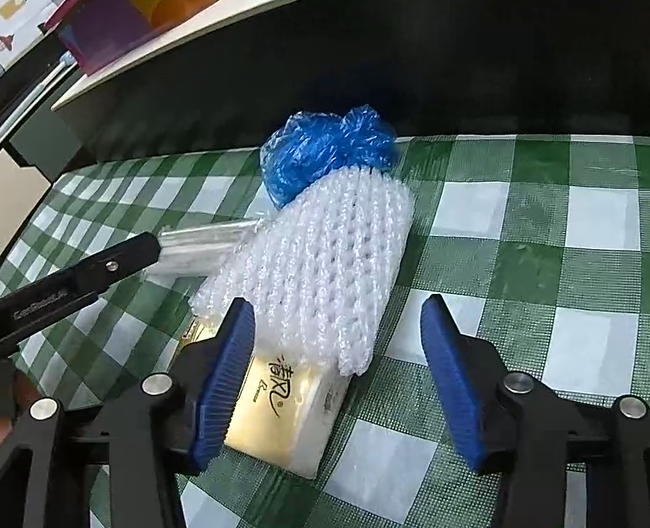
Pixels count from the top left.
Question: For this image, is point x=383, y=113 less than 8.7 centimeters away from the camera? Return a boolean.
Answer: False

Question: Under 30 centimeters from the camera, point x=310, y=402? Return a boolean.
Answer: True

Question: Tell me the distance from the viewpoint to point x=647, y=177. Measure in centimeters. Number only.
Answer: 13.1

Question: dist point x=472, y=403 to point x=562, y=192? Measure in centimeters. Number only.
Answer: 11.9

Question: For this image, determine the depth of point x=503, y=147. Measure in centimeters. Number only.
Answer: 17.6

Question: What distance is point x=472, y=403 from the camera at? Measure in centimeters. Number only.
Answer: 7.6

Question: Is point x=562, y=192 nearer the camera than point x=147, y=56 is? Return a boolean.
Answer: True

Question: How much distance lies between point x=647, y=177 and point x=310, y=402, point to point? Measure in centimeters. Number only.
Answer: 16.5

